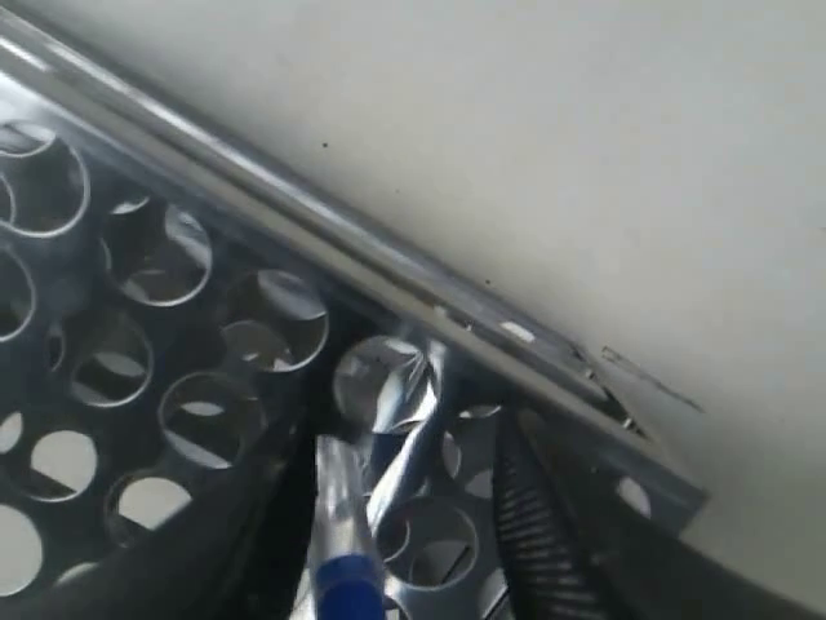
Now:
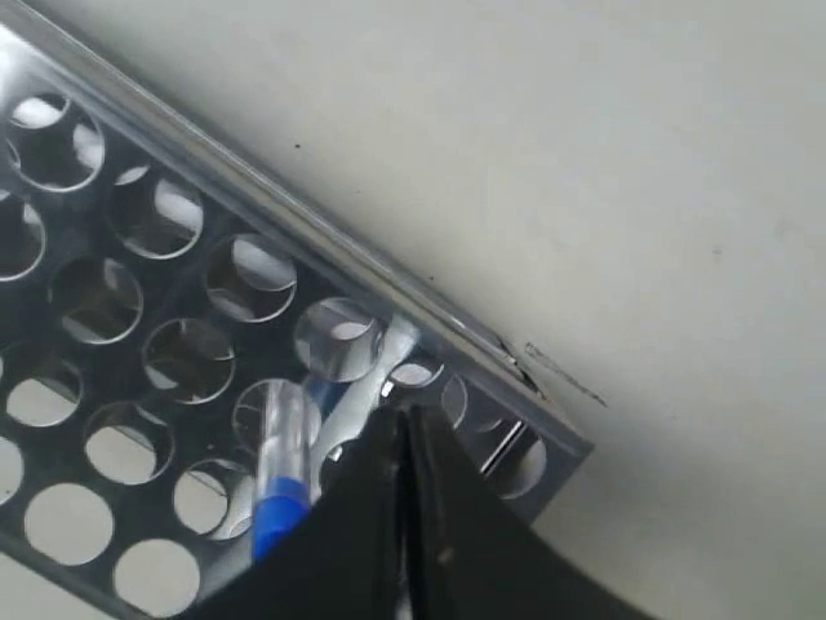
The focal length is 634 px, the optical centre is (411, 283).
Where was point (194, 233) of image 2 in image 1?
[204, 271]
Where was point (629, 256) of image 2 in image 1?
[719, 238]
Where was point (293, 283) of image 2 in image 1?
[326, 315]
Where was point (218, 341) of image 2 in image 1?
[244, 396]
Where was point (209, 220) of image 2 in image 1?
[220, 256]
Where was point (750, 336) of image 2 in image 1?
out of view
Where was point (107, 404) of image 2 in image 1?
[126, 475]
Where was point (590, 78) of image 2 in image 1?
[661, 32]
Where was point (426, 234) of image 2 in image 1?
[478, 232]
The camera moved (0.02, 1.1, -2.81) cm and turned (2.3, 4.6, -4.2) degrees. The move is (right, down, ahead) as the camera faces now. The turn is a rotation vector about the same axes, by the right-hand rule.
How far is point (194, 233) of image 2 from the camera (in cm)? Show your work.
Match in image 1: (204, 271)
Lens distortion: small
Without the rotation = (204, 271) rotated by (-2.3, -4.6, 4.2) degrees = (147, 279)
Disparity in x = 147 - 194 = -47 px
Pixels from centre = 147 - 411 = -264 px
Depth = (focal length * move right - pixels from centre * move ahead) / disparity = (634 * 0.02 - (-264) * (-2.81)) / (-47) = (12.68 - 741.84) / (-47) = -729.16 / (-47) = 15.5 cm
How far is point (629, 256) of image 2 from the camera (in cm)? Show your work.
Match in image 1: (719, 238)
Lens distortion: small
Without the rotation = (719, 238) rotated by (-2.3, -4.6, 4.2) degrees = (659, 285)
Disparity in x = 659 - 629 = 30 px
Pixels from centre = 659 - 411 = 248 px
Depth = (focal length * move right - pixels from centre * move ahead) / disparity = (634 * 0.02 - 248 * (-2.81)) / 30 = (12.68 - (-696.88)) / 30 = 709.56 / 30 = 23.7 cm
